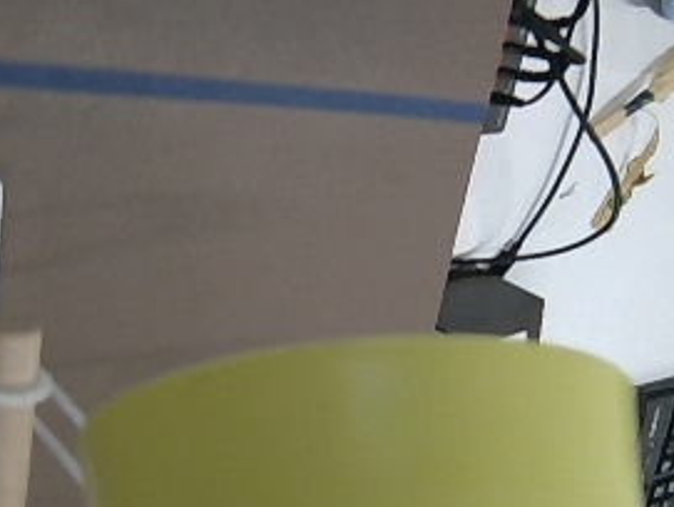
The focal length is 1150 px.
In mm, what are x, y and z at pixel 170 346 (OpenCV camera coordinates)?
(-75, 42, 512)

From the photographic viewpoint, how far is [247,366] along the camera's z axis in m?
0.108

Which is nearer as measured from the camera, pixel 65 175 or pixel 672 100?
pixel 65 175

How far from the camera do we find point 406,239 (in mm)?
578

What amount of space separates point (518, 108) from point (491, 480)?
58.6 centimetres

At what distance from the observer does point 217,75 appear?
18.88 inches

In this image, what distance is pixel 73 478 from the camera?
50.5 centimetres

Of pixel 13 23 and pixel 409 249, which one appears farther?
pixel 409 249

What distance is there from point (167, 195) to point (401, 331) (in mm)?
168

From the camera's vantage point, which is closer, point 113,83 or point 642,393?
point 113,83

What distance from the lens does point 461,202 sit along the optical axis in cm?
59.2

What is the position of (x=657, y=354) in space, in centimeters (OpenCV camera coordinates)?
(26.3, 8.3, 94.8)

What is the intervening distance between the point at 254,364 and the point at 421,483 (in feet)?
0.063

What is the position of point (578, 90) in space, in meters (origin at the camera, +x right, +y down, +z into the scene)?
(0.157, -0.106, 0.771)

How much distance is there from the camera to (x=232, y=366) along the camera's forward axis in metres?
0.109

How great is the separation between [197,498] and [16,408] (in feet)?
0.562

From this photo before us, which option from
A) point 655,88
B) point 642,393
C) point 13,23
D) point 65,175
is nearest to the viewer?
point 13,23

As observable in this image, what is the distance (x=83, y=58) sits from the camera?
0.441 meters

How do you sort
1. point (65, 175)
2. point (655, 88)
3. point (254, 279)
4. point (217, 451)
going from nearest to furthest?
point (217, 451) → point (65, 175) → point (254, 279) → point (655, 88)

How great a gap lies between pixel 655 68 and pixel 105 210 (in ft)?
1.564

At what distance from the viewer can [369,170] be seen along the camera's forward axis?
547 mm

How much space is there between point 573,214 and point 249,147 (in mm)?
375

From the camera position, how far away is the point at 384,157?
55.0 cm
